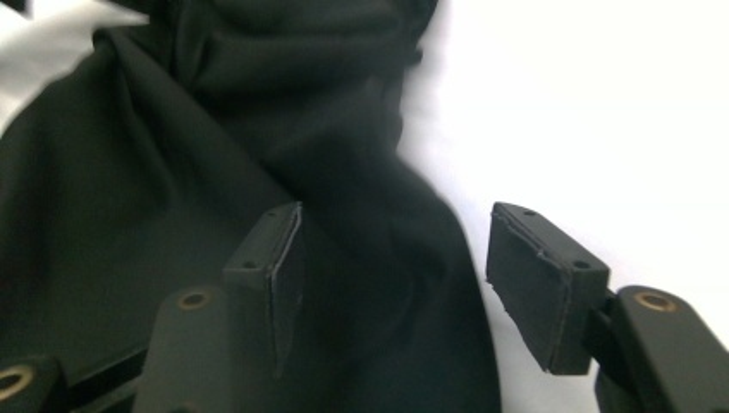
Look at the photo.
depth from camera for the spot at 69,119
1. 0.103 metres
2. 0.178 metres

2. 0.178 metres

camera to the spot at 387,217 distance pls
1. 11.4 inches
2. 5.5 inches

2. 5.5 inches

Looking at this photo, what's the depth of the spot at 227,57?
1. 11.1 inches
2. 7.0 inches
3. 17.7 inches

2. 7.0 inches

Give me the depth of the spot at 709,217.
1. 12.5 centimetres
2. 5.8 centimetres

1. 12.5 centimetres

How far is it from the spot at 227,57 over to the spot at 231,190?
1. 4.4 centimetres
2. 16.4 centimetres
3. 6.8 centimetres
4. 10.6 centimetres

3. 6.8 centimetres

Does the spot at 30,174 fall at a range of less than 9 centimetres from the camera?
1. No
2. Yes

1. No

